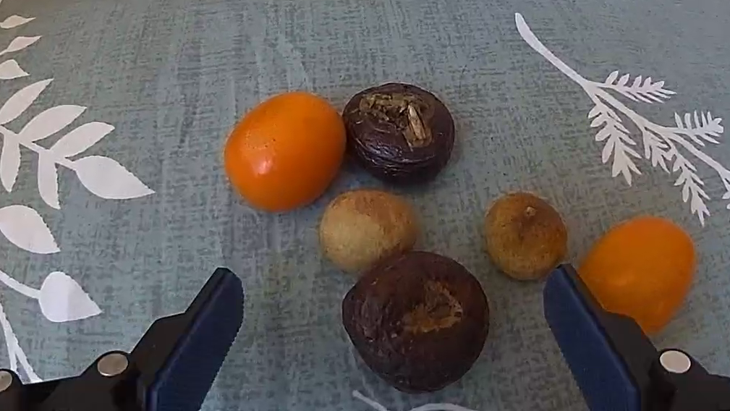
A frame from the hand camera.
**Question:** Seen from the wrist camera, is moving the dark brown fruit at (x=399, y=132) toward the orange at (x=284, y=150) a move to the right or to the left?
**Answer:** left

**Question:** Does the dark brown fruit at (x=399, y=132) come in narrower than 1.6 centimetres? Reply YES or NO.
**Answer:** NO

